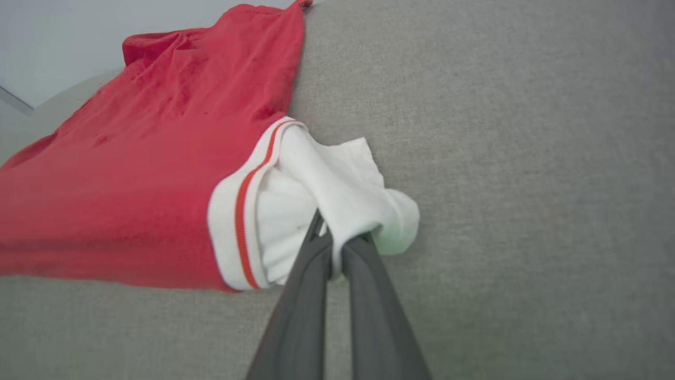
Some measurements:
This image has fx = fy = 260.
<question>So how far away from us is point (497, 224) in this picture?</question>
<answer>13.7 centimetres</answer>
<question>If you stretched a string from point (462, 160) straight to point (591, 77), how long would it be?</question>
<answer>11.3 centimetres</answer>
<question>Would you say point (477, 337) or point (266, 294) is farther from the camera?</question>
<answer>Point (266, 294)</answer>
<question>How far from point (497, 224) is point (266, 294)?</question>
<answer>13.7 centimetres</answer>
